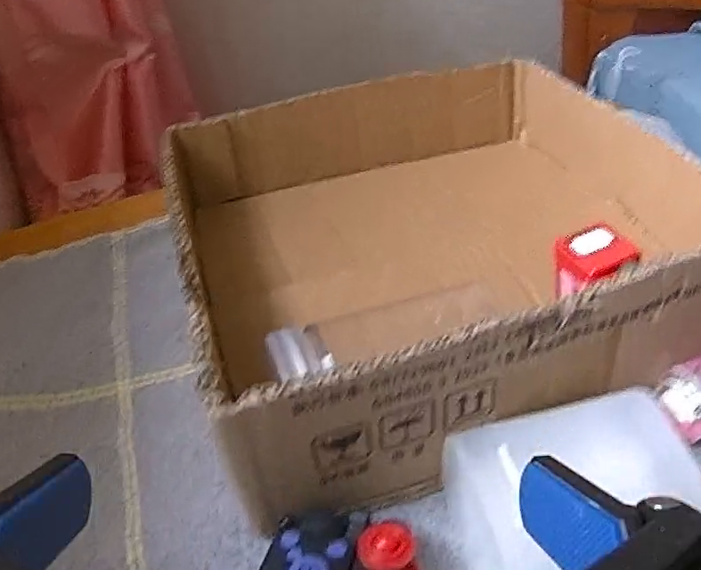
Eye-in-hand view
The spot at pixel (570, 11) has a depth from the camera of 104 cm.
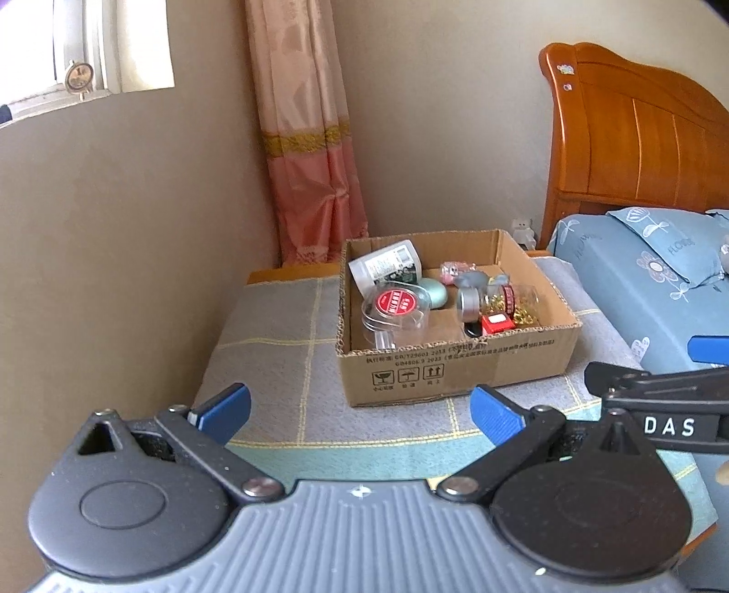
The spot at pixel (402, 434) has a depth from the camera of 31 cm.
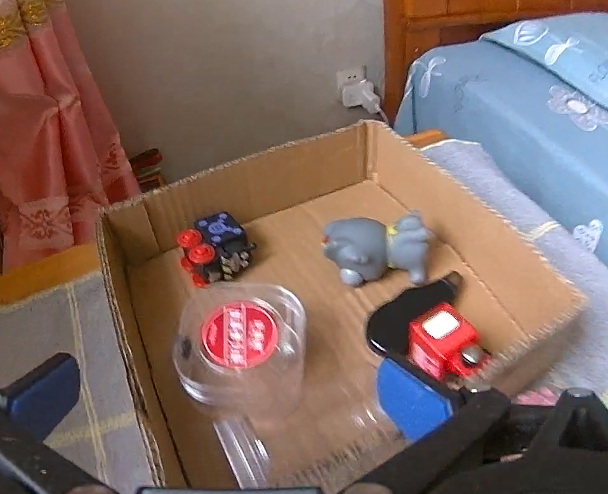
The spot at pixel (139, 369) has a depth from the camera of 25 cm.
